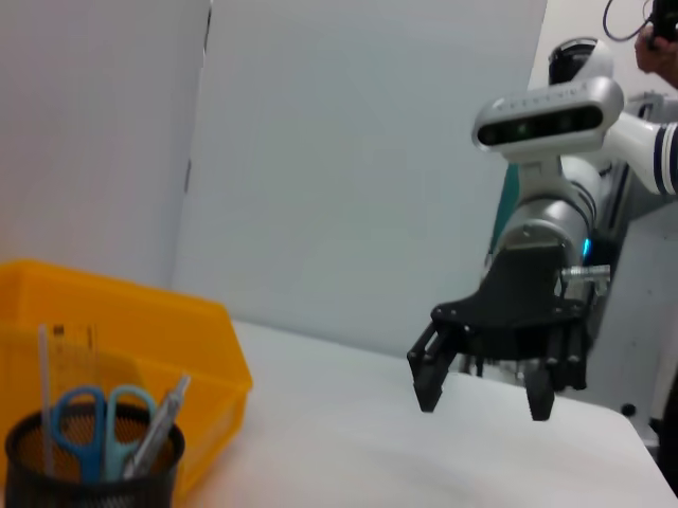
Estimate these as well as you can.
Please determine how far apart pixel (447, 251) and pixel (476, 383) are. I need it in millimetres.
165 mm
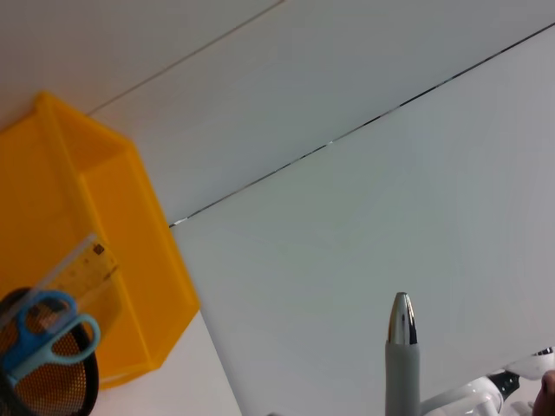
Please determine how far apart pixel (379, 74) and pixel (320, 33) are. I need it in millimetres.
176 mm
